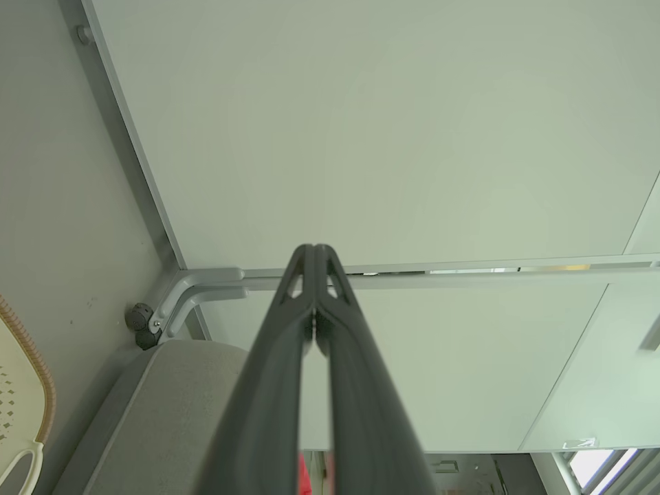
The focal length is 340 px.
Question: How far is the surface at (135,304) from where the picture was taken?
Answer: 80 cm.

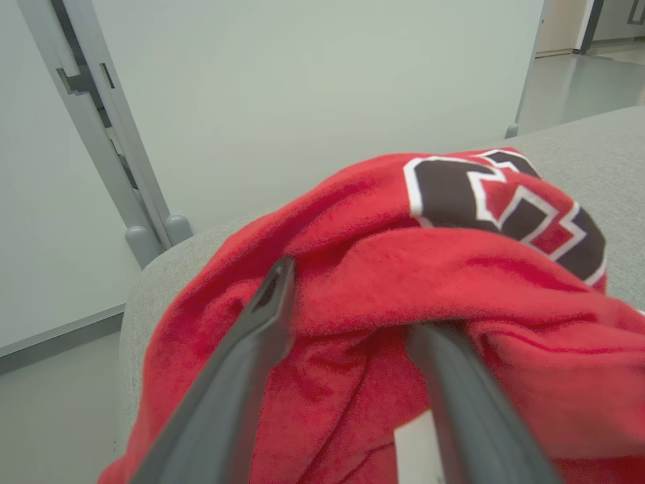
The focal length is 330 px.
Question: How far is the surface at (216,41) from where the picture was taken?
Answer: 52 cm.

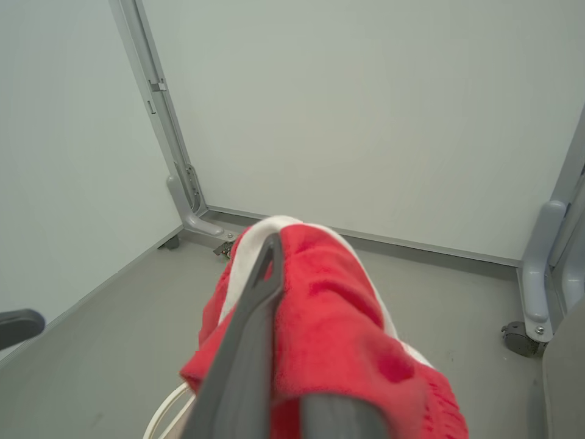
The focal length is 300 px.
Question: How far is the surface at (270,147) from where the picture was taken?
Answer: 83 cm.

